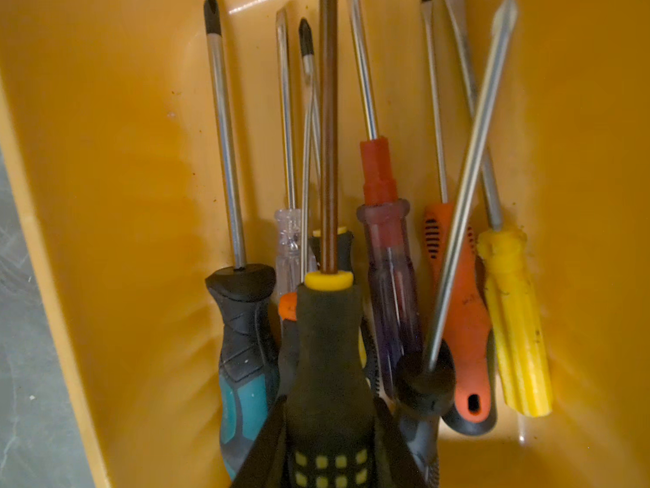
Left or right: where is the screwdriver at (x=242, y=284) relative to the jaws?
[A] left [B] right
[A] left
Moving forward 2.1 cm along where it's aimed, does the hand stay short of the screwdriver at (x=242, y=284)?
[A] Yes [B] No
[A] Yes
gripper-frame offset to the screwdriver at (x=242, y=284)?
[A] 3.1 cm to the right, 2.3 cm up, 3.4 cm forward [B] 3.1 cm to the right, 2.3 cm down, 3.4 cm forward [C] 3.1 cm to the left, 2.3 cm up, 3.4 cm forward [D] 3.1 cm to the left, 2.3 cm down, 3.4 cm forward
[C] 3.1 cm to the left, 2.3 cm up, 3.4 cm forward
